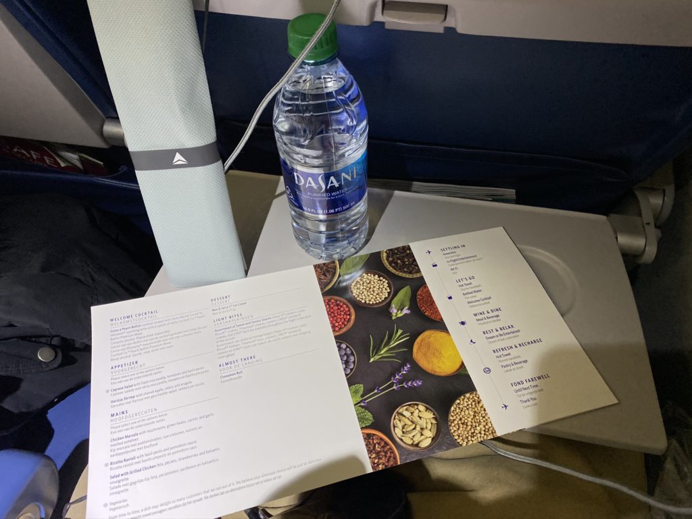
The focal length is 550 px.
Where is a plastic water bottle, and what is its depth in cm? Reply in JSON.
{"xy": [323, 146], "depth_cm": 39.2}
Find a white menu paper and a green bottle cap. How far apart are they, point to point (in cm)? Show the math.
White menu paper: pixel (509, 332), depth ~ 35.3 cm
Green bottle cap: pixel (307, 32), depth ~ 29.6 cm
Gap in the image plane ~ 20.9 cm
Depth gap = 35.3 - 29.6 = 5.7 cm
Straight-line distance = sqrt(gap in the image plane**2 + depth gap**2) = sqrt(20.9**2 + 5.7**2) = 21.7 cm
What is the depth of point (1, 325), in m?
0.431
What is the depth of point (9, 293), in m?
0.431
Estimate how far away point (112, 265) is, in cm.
49.4
